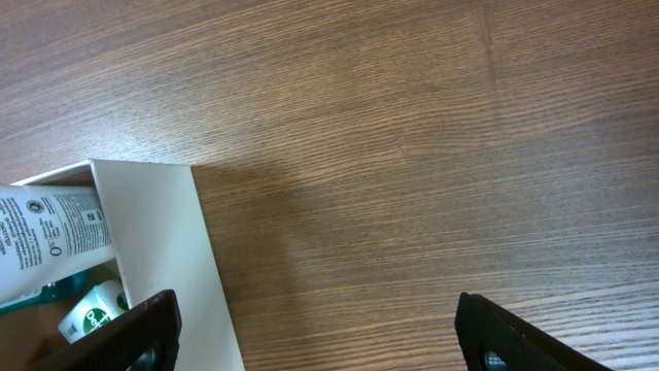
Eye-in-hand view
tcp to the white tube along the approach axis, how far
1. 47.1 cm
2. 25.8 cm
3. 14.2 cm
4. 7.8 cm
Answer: 4
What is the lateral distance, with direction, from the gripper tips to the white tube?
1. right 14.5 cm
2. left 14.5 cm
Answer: 2
